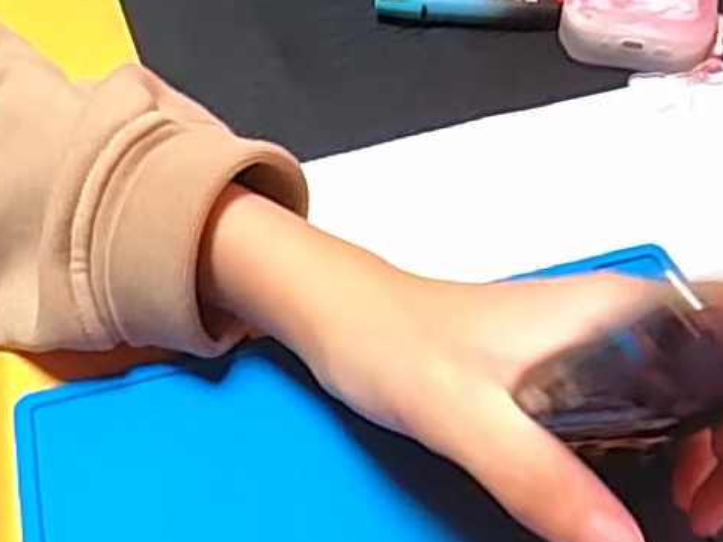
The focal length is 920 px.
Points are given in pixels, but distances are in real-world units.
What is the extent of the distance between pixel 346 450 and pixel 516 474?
0.099 meters

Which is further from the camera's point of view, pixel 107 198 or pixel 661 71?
pixel 661 71

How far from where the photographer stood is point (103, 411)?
294 millimetres

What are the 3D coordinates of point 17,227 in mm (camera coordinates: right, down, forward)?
(-110, -14, 298)

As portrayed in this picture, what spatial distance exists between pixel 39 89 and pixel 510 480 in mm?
208

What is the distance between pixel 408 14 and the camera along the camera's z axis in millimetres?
429

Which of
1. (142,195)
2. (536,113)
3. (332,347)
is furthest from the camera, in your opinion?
(536,113)

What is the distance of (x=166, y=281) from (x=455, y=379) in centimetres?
10.4

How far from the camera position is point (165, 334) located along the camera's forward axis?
29.1 centimetres

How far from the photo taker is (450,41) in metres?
0.427

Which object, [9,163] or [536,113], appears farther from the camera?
[536,113]

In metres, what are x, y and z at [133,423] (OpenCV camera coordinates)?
(-0.072, 0.048, 0.292)

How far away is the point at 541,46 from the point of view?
425 mm

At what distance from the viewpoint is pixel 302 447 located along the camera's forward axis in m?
0.285

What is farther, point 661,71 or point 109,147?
point 661,71

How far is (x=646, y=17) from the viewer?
395 mm

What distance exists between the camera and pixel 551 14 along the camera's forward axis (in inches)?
16.65

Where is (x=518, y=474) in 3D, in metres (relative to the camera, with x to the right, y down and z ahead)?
(0.033, 0.043, 0.192)

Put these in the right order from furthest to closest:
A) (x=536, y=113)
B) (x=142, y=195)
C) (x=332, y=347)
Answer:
(x=536, y=113) → (x=142, y=195) → (x=332, y=347)

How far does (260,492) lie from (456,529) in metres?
0.061

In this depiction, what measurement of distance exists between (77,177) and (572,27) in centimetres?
23.0

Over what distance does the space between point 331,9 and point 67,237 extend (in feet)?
0.704

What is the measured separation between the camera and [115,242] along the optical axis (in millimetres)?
273
